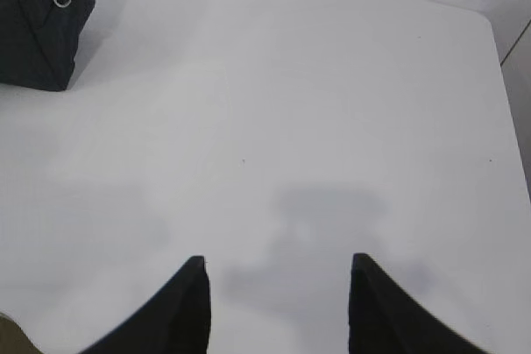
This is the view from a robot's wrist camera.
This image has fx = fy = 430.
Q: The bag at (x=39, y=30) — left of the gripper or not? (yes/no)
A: yes
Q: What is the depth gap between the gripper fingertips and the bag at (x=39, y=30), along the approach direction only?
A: 321 mm
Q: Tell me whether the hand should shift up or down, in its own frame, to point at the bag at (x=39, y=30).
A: up
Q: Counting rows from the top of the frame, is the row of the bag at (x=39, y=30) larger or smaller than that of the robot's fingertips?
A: smaller
